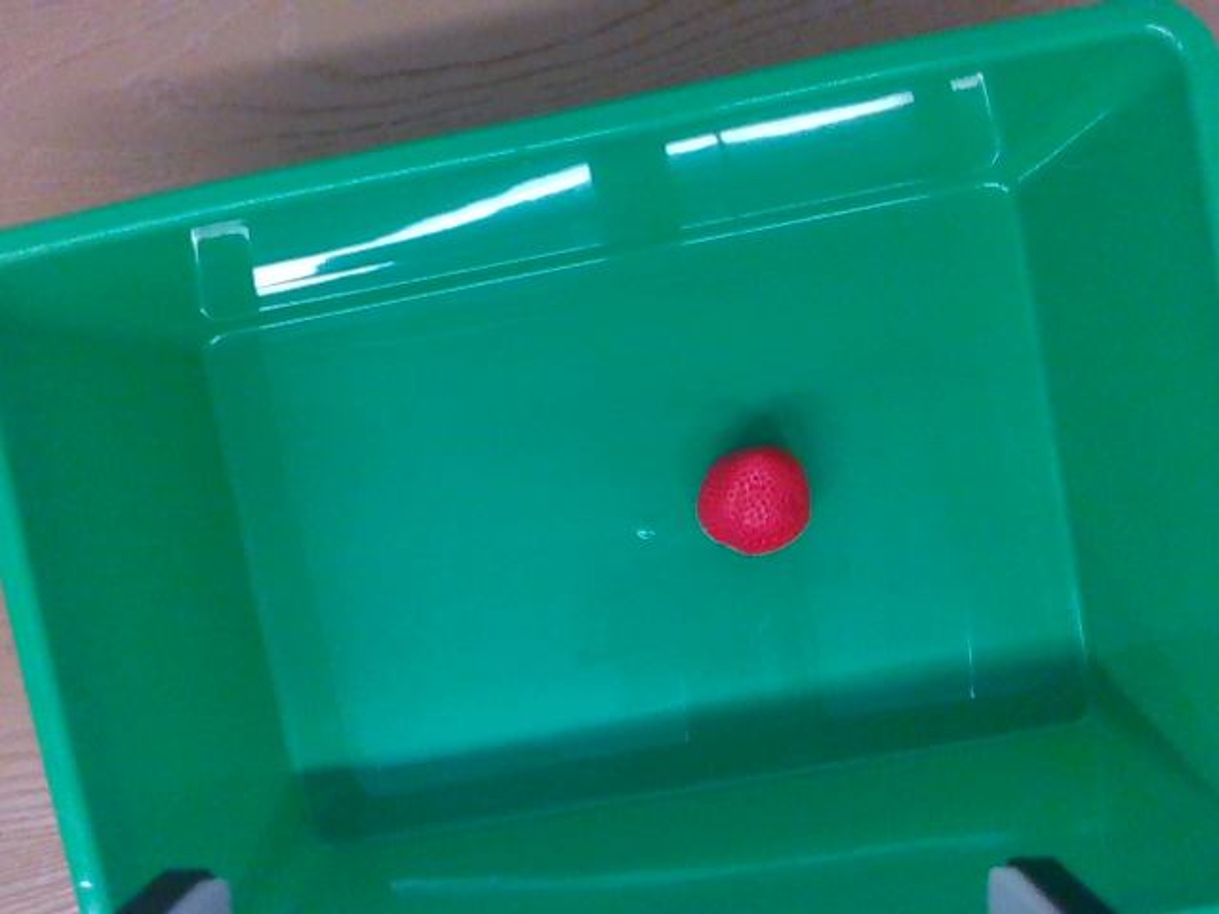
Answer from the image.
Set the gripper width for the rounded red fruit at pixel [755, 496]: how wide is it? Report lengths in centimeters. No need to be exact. roughly 5 centimeters
